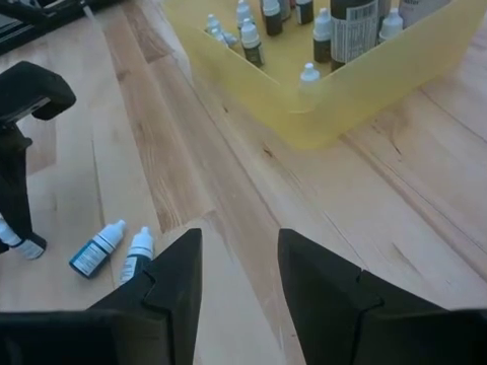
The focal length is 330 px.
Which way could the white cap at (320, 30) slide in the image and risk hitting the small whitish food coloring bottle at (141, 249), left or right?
left

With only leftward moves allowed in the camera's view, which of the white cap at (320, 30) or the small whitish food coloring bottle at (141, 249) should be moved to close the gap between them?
the white cap

